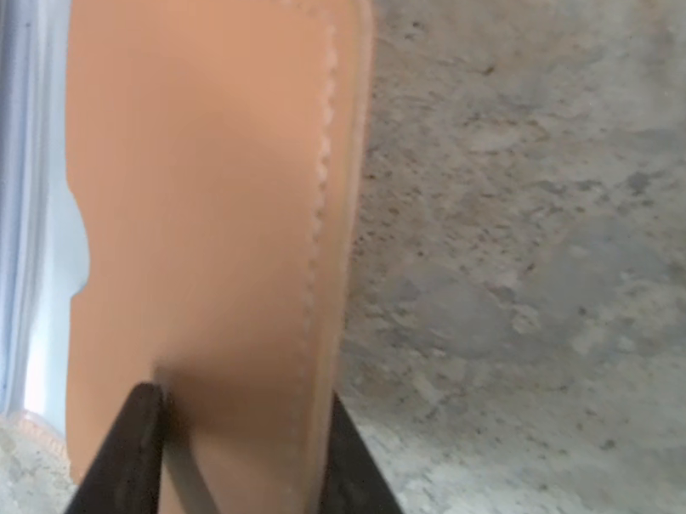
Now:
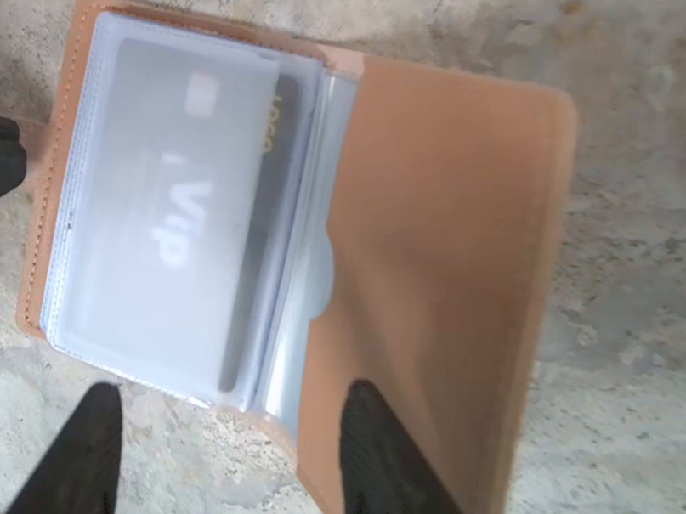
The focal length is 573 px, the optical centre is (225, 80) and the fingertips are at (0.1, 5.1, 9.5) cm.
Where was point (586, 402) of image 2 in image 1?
[529, 407]
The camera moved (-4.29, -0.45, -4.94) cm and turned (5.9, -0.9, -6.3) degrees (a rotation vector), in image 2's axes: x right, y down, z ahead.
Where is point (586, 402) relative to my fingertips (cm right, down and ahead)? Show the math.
Match in image 1: (529, 407)
Lens distortion: small
Without the rotation = (529, 407) rotated by (-5.9, 0.9, 6.3) degrees = (519, 529)
Parallax in y = 529 - 402 = 127 px
Pixels from centre = 529 - 80 = 449 px
Depth = (focal length * move down - pixels from centre * move ahead) / parallax = (573 * (-0.45) - 449 * (-4.94)) / 127 = (-257.85 - (-2218.06)) / 127 = 1960.21 / 127 = 15.4 cm
Right of the camera ≈ 9.8 cm
Down from the camera ≈ 8.1 cm
From the fingertips = (right, down, depth) - fingertips = (9.8, 8.1, 15.4) - (0.1, 5.1, 9.5) = (9.7, 3.0, 5.9) cm
Is that point where the fingertips would close? no
